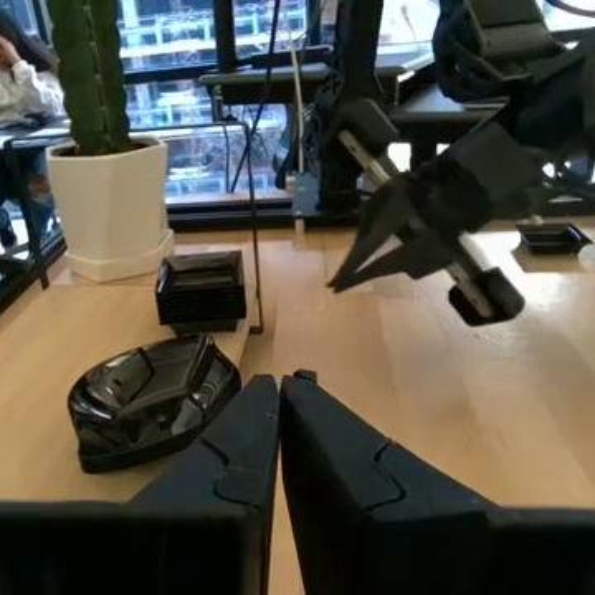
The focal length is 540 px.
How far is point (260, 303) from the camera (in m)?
0.53
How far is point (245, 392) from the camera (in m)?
0.09
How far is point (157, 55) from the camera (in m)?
3.07
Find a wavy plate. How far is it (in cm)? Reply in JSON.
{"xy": [151, 397], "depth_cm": 30.4}
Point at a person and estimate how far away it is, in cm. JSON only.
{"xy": [12, 68], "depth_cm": 239.6}
